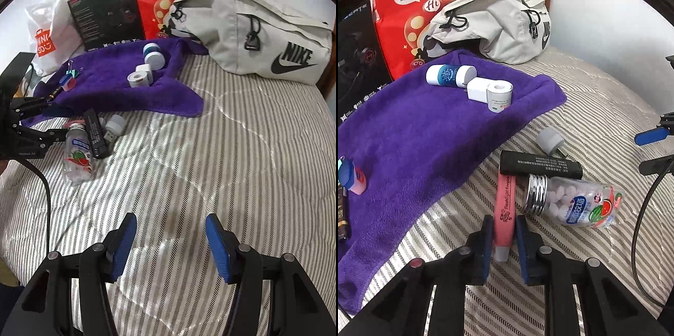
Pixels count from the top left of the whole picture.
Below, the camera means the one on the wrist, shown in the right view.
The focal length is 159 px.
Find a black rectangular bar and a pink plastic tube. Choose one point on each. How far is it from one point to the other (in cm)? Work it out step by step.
Black rectangular bar: pixel (540, 165), depth ≈ 12.9 cm
Pink plastic tube: pixel (505, 206), depth ≈ 12.1 cm
Difference across the image ≈ 4.4 cm
Depth difference = 12.9 − 12.1 = 0.8 cm
Distance = √(difference across the image² + depth difference²) = √(4.4² + 0.8²) = 4.5 cm
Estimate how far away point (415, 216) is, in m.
0.112
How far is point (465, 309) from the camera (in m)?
0.092
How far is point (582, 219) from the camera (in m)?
0.109
